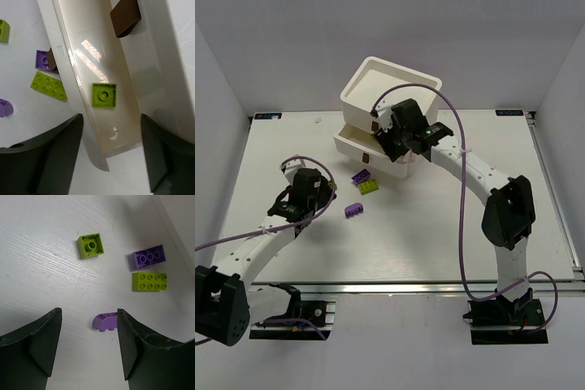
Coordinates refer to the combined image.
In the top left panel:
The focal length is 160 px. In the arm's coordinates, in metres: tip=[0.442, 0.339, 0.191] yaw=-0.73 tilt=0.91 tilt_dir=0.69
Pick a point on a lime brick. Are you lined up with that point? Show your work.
Lime brick: pixel (104, 95)
Going straight down, the gripper lands at: (104, 111)
Gap right in the picture ≈ -0.001 m
Gap up in the picture ≈ 0.023 m
Picture right, in the arm's axes = (cos(yaw), sin(yaw)) = (cos(-0.73), sin(-0.73)) = (0.745, -0.667)
Picture up, in the arm's axes = (-sin(yaw), cos(yaw)) = (0.667, 0.745)
Move = gap right × picture right + gap up × picture up = -0.001 × (0.745, -0.667) + 0.023 × (0.667, 0.745) = (0.015, 0.018) m
Target = tip + move = (0.442, 0.339) + (0.015, 0.018) = (0.457, 0.357) m
Distance to move = √(0.015² + 0.018²) = 0.023 m
Lined up (within 0.02 m)? 0.023 ≥ 0.02, so no
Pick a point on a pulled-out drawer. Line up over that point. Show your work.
Pulled-out drawer: pixel (90, 48)
Going straight down, the gripper lands at: (104, 111)
Gap right in the picture ≈ -0.020 m
Gap up in the picture ≈ 0.088 m
Picture right, in the arm's axes = (cos(yaw), sin(yaw)) = (cos(-0.73), sin(-0.73)) = (0.745, -0.667)
Picture up, in the arm's axes = (-sin(yaw), cos(yaw)) = (0.667, 0.745)
Move = gap right × picture right + gap up × picture up = -0.020 × (0.745, -0.667) + 0.088 × (0.667, 0.745) = (0.044, 0.079) m
Target = tip + move = (0.442, 0.339) + (0.044, 0.079) = (0.486, 0.418) m
Distance to move = √(0.044² + 0.079²) = 0.090 m
Lined up already (within 0.02 m)? 0.090 ≥ 0.02, so no
